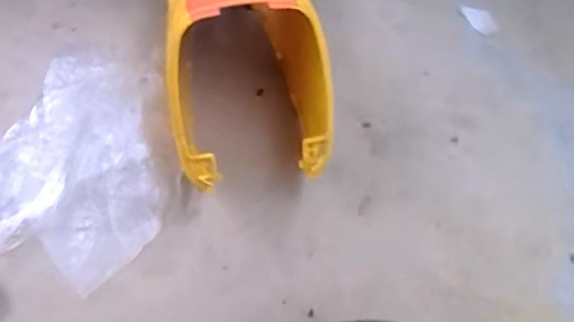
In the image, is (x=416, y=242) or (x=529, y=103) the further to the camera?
(x=529, y=103)

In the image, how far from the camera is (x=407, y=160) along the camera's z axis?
1112 mm

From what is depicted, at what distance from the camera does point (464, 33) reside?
1.227 metres

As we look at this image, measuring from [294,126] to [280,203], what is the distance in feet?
0.550

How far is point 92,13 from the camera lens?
1193 millimetres

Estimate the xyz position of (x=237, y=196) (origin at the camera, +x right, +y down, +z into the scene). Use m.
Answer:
(-0.092, 0.064, 1.043)

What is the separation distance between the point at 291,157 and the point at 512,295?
1.517ft

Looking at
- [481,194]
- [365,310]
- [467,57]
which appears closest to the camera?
[365,310]

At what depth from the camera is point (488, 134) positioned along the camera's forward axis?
3.696 ft

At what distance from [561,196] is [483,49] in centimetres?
34.4

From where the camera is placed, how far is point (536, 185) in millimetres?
1088

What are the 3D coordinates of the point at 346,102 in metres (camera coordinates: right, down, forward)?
(0.119, -0.118, 1.131)

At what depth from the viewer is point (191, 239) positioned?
100.5 cm

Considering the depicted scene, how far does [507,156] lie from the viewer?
1.110 m

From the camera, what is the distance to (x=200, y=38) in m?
1.113

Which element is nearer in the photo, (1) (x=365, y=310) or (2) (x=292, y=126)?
(1) (x=365, y=310)

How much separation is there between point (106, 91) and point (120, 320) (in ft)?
1.318

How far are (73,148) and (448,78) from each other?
2.471ft

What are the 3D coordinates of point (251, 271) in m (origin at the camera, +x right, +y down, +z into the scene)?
(-0.062, 0.193, 0.996)

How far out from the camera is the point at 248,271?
99.6cm

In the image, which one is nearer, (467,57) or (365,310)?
(365,310)

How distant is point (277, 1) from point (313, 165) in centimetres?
28.0

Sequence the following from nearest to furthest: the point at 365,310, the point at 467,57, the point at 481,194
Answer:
1. the point at 365,310
2. the point at 481,194
3. the point at 467,57
